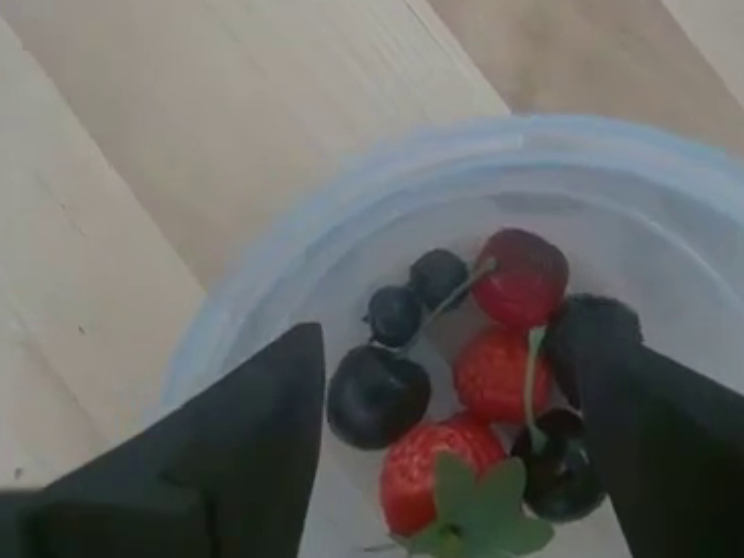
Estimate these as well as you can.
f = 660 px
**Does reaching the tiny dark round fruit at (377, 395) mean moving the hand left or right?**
left

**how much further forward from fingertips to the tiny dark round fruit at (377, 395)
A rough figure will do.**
3 cm

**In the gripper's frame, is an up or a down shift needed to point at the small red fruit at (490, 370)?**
down

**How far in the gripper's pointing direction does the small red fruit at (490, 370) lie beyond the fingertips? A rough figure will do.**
4 cm

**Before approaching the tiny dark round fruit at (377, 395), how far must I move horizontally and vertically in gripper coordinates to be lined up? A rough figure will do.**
2 cm to the left, 3 cm down

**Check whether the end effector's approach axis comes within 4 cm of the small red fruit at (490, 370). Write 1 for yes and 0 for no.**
1

